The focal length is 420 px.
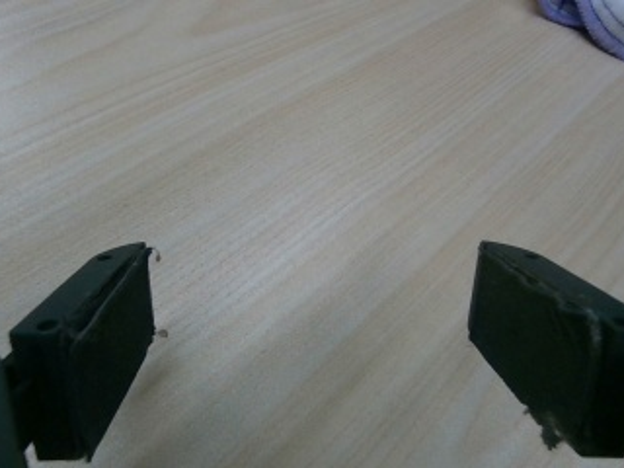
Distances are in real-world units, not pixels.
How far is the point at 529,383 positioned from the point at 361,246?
71 mm

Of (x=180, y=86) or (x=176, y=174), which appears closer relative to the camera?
(x=176, y=174)

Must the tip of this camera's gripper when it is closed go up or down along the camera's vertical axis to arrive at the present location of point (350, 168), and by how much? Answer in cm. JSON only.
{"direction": "up", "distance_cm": 3.2}

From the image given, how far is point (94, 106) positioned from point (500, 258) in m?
0.140

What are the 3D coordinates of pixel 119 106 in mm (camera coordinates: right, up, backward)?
(-70, 47, -149)

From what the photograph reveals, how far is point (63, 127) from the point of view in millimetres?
140

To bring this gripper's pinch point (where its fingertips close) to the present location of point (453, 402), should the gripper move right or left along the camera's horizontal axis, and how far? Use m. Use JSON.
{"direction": "right", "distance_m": 0.039}

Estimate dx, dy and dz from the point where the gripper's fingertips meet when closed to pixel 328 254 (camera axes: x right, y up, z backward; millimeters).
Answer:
(5, 1, -24)

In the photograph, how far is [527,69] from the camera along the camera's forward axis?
8.47 inches

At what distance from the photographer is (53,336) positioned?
0.057 metres

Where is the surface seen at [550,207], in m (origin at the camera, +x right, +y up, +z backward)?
(0.092, 0.010, -0.171)

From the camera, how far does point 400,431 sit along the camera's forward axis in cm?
11.5

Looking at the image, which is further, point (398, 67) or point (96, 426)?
point (398, 67)

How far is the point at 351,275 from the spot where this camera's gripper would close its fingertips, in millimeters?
26

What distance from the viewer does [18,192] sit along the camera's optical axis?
12.4 centimetres

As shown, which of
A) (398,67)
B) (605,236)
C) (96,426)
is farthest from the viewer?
(398,67)

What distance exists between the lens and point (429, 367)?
0.126 meters

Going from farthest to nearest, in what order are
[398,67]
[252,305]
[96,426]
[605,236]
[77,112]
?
[398,67], [605,236], [77,112], [252,305], [96,426]

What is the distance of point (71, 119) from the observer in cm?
14.2

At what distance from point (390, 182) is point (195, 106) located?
7.9 cm

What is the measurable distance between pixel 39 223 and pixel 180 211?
0.137 ft

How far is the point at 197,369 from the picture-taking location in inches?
4.38

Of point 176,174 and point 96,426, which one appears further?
point 176,174

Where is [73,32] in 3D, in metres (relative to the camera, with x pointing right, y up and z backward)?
(-0.097, 0.082, -0.163)

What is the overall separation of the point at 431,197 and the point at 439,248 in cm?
2.1

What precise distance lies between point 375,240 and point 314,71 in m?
0.083

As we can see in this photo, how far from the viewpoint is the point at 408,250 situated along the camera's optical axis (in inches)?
5.74
